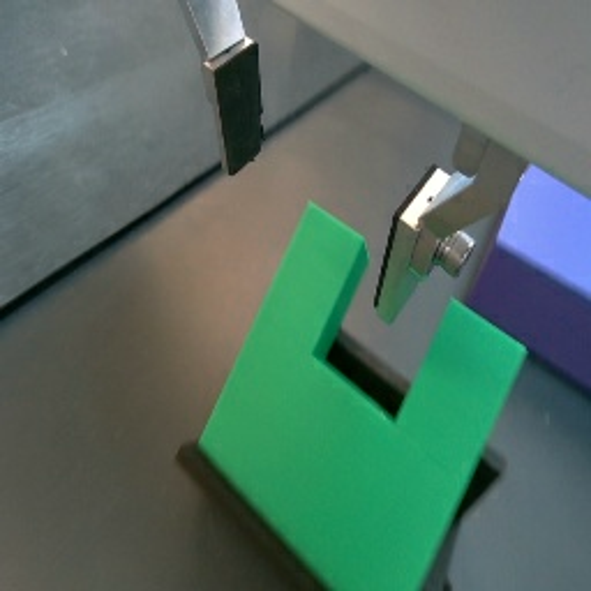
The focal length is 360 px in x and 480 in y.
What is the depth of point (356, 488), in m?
0.144
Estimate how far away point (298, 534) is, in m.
0.147
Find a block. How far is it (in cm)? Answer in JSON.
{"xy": [363, 495], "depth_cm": 14.2}
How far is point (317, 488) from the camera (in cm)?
14.8
